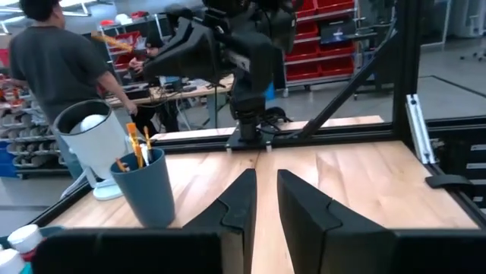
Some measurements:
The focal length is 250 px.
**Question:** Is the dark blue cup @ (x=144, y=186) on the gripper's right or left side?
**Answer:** left

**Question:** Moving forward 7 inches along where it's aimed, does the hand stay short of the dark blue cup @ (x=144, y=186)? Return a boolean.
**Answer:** true

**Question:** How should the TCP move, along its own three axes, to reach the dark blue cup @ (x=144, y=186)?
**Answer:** 6.5 inches to the left, 5.5 inches down and 9.0 inches forward

